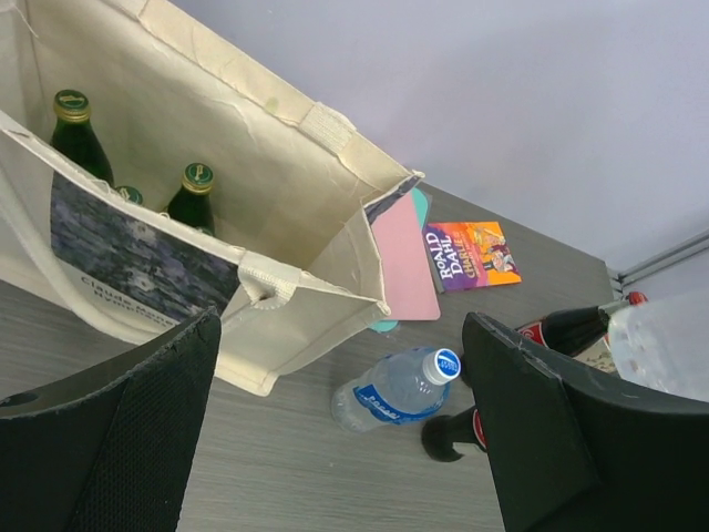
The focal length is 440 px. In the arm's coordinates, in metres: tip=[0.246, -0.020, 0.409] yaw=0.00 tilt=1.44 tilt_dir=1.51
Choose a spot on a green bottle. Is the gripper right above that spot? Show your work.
Green bottle: pixel (74, 139)
Where the gripper would land: (189, 466)
Gap right in the image ≈ -0.173 m
Gap up in the image ≈ 0.258 m
Image right, in the arm's axes = (cos(yaw), sin(yaw)) = (cos(0.00), sin(0.00)) = (1.000, 0.000)
Image up, in the arm's axes = (-sin(yaw), cos(yaw)) = (0.000, 1.000)
Move = gap right × image right + gap up × image up = -0.173 × (1.000, 0.000) + 0.258 × (0.000, 1.000) = (-0.173, 0.258) m
Goal = tip + move = (0.246, -0.020) + (-0.173, 0.258) = (0.073, 0.238) m
Distance to move = √((-0.173)² + 0.258²) = 0.311 m
Lined up (within 0.02 m)? 0.311 ≥ 0.02, so no
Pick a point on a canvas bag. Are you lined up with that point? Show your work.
Canvas bag: pixel (291, 279)
Where the gripper would land: (189, 466)
Gap right in the image ≈ 0.011 m
Gap up in the image ≈ 0.077 m
Image right, in the arm's axes = (cos(yaw), sin(yaw)) = (cos(0.00), sin(0.00)) = (1.000, 0.000)
Image up, in the arm's axes = (-sin(yaw), cos(yaw)) = (0.000, 1.000)
Move = gap right × image right + gap up × image up = 0.011 × (1.000, 0.000) + 0.077 × (0.000, 1.000) = (0.011, 0.077) m
Goal = tip + move = (0.246, -0.020) + (0.011, 0.077) = (0.257, 0.057) m
Distance to move = √(0.011² + 0.077²) = 0.078 m
Lined up (within 0.02 m)? 0.078 ≥ 0.02, so no
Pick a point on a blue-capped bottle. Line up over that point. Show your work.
Blue-capped bottle: pixel (404, 388)
Where the gripper would land: (189, 466)
Gap right in the image ≈ 0.170 m
Gap up in the image ≈ 0.061 m
Image right, in the arm's axes = (cos(yaw), sin(yaw)) = (cos(0.00), sin(0.00)) = (1.000, 0.000)
Image up, in the arm's axes = (-sin(yaw), cos(yaw)) = (0.000, 1.000)
Move = gap right × image right + gap up × image up = 0.170 × (1.000, 0.000) + 0.061 × (0.000, 1.000) = (0.170, 0.061) m
Goal = tip + move = (0.246, -0.020) + (0.170, 0.061) = (0.416, 0.041) m
Distance to move = √(0.170² + 0.061²) = 0.181 m
Lined up to begin with (within 0.02 m)? 0.181 ≥ 0.02, so no
